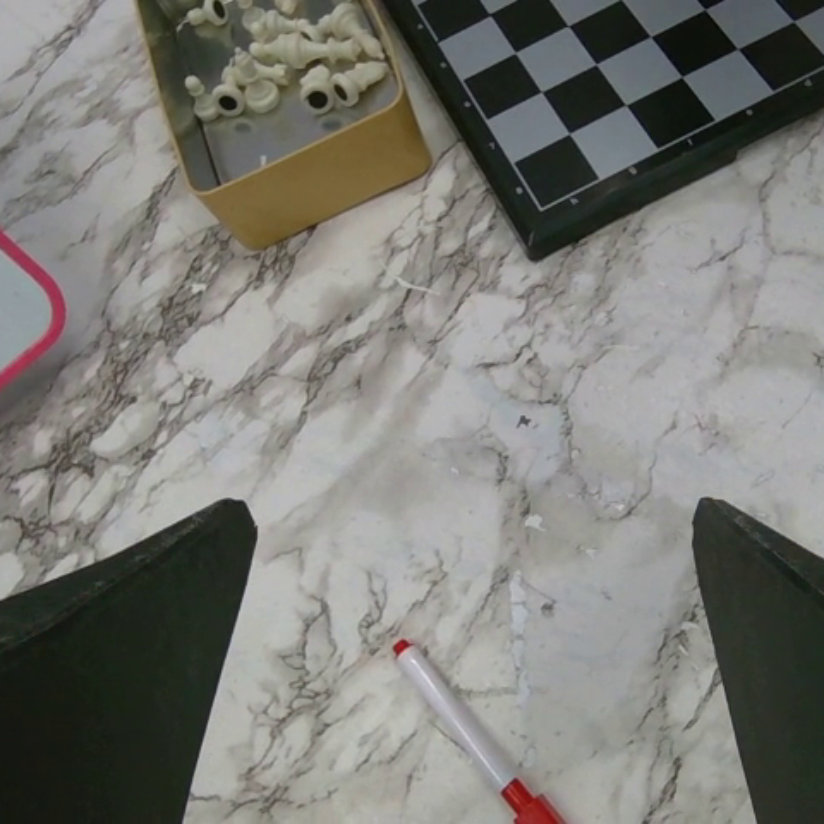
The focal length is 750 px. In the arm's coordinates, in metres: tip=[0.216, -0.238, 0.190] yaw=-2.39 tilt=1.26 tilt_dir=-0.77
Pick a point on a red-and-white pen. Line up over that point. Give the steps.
Red-and-white pen: at (486, 751)
Where the gripper would land: (558, 623)
Gap right in the image ≈ -0.029 m
Gap up in the image ≈ -0.049 m
Image right, in the arm's axes = (cos(yaw), sin(yaw)) = (cos(-2.39), sin(-2.39)) = (-0.731, -0.683)
Image up, in the arm's axes = (-sin(yaw), cos(yaw)) = (0.683, -0.731)
Move = gap right · image right + gap up · image up = -0.029 · (-0.731, -0.683) + (-0.049) · (0.683, -0.731) = (-0.012, 0.056) m
New position = tip + move = (0.216, -0.238) + (-0.012, 0.056) = (0.204, -0.182) m
Length of the move = √((-0.012)² + 0.056²) = 0.057 m
Lined up before the move (within 0.02 m)? 0.057 ≥ 0.02, so no
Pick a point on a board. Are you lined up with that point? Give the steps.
Board: at (608, 95)
Where the gripper would land: (558, 623)
Gap right in the image ≈ 0.037 m
Gap up in the image ≈ 0.254 m
Image right, in the arm's axes = (cos(yaw), sin(yaw)) = (cos(-2.39), sin(-2.39)) = (-0.731, -0.683)
Image up, in the arm's axes = (-sin(yaw), cos(yaw)) = (0.683, -0.731)
Move = gap right · image right + gap up · image up = 0.037 · (-0.731, -0.683) + 0.254 · (0.683, -0.731) = (0.146, -0.211) m
New position = tip + move = (0.216, -0.238) + (0.146, -0.211) = (0.362, -0.449) m
Length of the move = √(0.146² + (-0.211)²) = 0.257 m
Lined up (within 0.02 m)? 0.257 ≥ 0.02, so no
